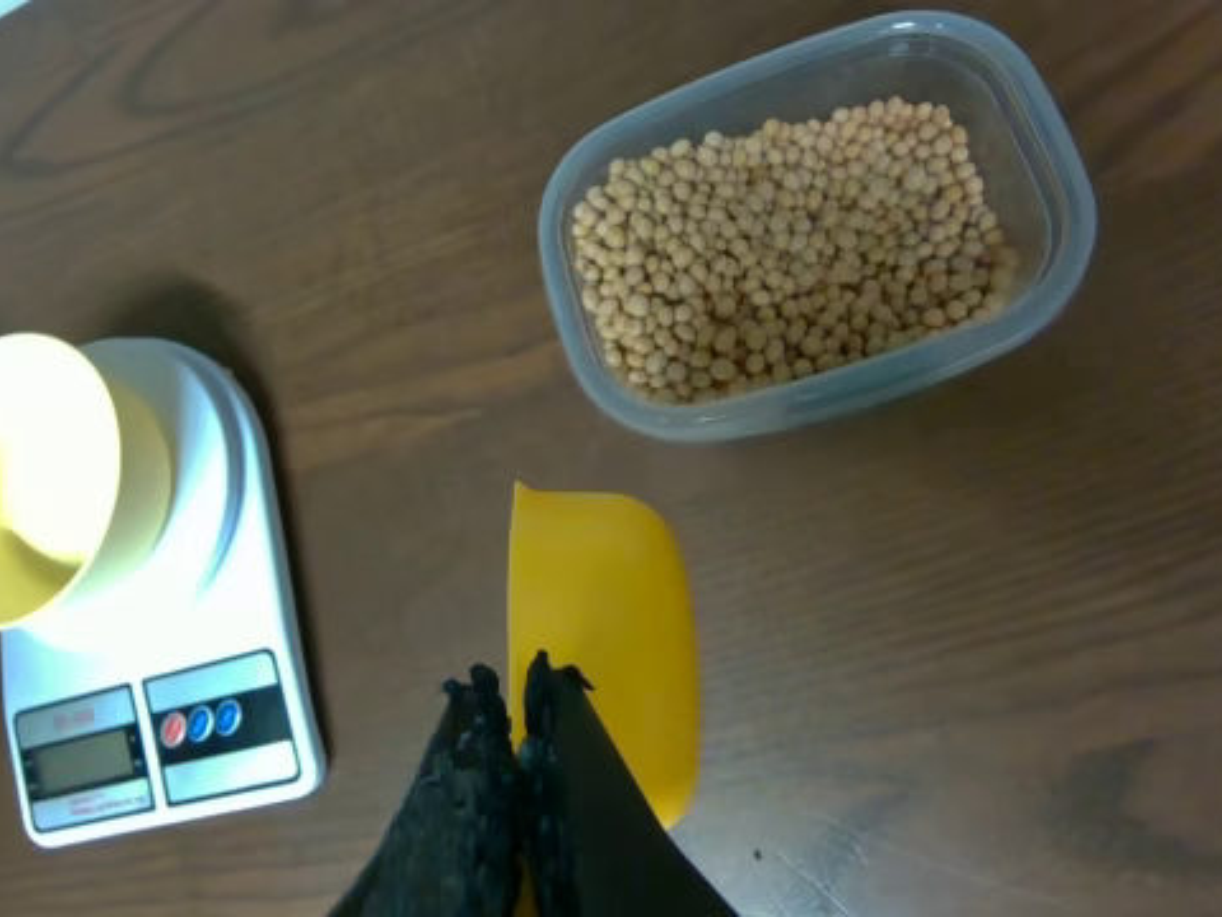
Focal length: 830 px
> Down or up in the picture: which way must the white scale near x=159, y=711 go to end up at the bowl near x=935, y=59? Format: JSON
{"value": "up"}
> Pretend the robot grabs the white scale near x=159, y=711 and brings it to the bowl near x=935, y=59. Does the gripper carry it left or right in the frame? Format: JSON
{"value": "right"}
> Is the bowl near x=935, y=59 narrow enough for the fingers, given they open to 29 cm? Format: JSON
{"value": true}
